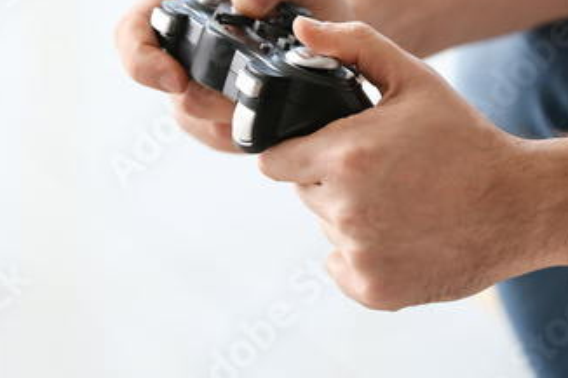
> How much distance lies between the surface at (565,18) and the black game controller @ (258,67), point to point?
about 39.6 cm
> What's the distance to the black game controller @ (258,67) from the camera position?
about 69.9 cm
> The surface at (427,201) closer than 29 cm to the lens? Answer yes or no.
no
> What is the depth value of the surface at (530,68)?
about 100.3 cm
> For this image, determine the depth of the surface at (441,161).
about 69.4 cm
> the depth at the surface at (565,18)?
about 102.5 cm
